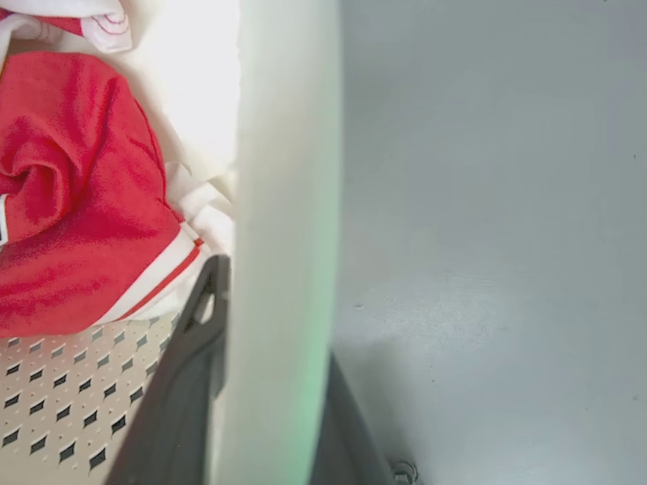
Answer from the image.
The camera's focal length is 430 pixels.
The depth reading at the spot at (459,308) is 38 cm.
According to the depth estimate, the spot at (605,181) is 34 cm from the camera.
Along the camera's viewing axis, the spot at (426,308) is 38 cm out.
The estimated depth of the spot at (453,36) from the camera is 31 cm.
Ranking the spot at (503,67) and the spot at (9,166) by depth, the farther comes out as the spot at (503,67).
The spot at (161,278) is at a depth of 19 cm.
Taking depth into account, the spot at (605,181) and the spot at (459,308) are 13 cm apart.
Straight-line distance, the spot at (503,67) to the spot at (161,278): 26 cm.
